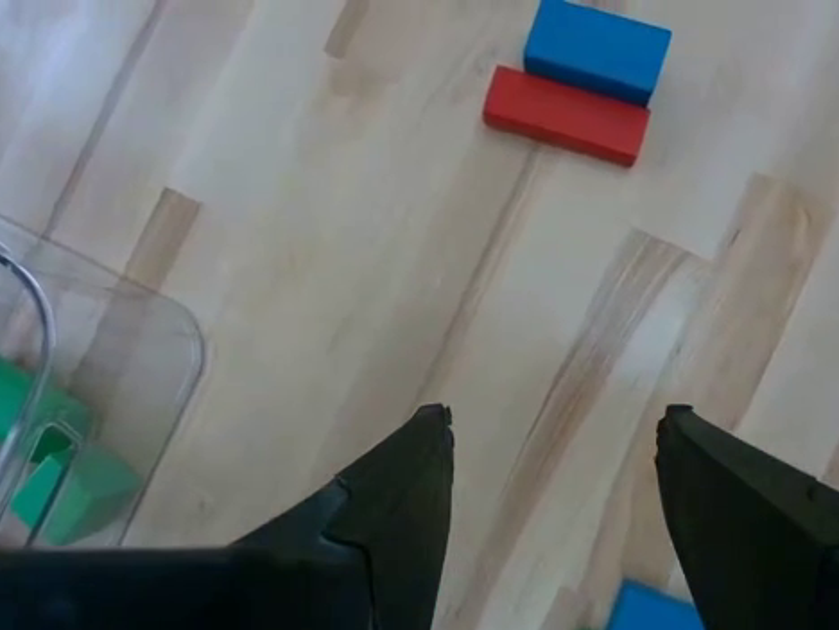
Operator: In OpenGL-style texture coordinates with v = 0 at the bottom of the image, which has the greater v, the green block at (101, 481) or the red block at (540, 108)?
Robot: the red block
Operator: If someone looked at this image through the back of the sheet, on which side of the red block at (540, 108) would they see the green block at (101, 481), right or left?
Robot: right
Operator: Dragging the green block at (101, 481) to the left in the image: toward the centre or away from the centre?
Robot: away from the centre
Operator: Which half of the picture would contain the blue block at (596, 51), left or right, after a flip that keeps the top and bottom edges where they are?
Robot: left
